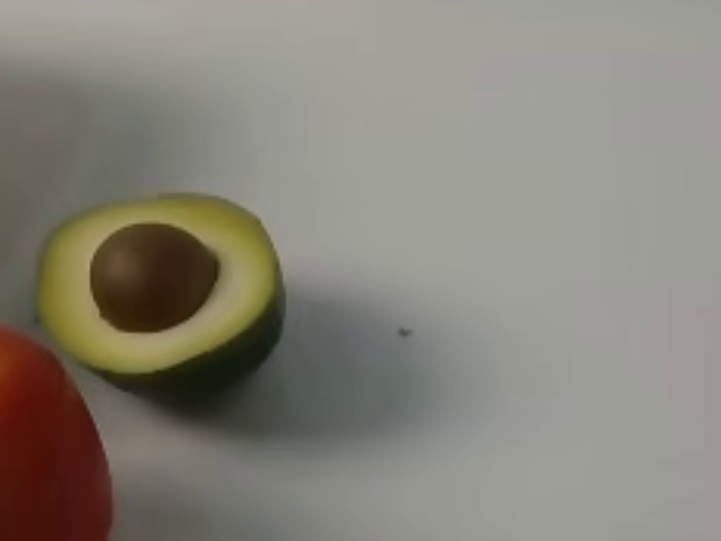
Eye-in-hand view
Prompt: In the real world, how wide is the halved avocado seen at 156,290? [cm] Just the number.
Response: 7.0

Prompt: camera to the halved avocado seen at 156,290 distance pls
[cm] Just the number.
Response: 49.8

